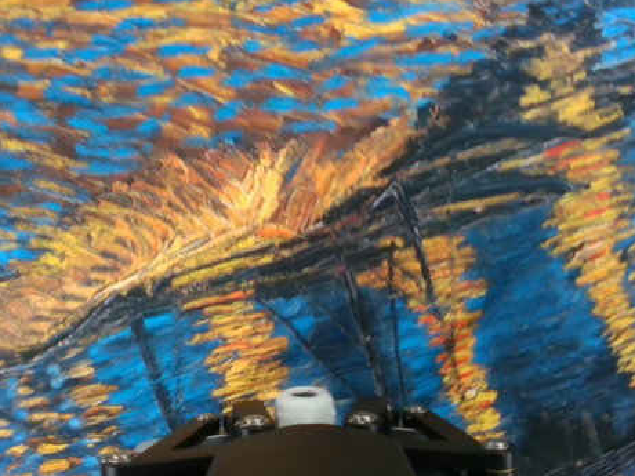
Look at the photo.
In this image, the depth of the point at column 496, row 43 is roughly 16.3 in.
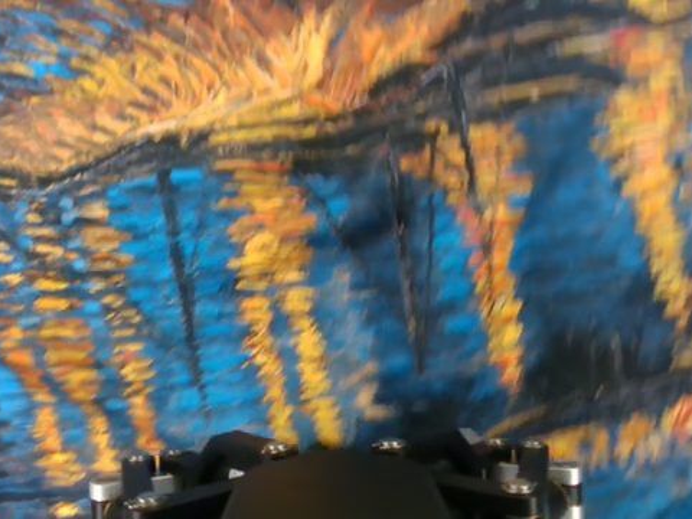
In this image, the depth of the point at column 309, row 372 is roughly 19.5 in.
